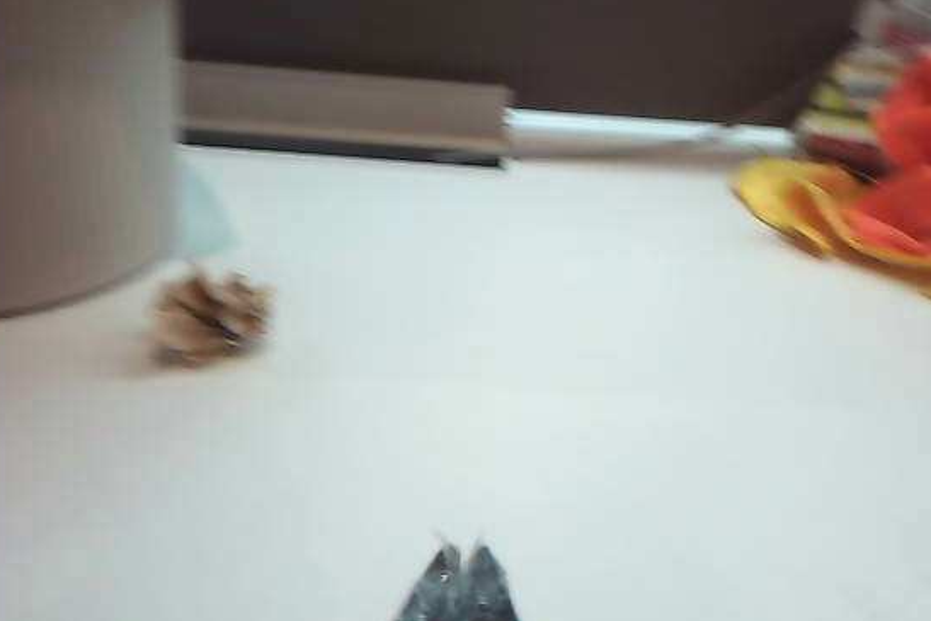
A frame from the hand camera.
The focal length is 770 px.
**Question:** Please find the distance between the wad @ (206, 315) and the gripper's fingertips.
A: 18.8 centimetres B: 10.0 centimetres C: 35.4 centimetres
**Answer:** C

**Question:** What's the forward offset of the can @ (53, 113) from the fingertips along the tool axis?
A: 6.9 centimetres B: 31.6 centimetres C: 14.7 centimetres D: 67.6 centimetres
**Answer:** B

**Question:** How far should you strafe to line up with the can @ (53, 113)?
A: 24.5 centimetres to the left B: 24.5 centimetres to the right
**Answer:** A

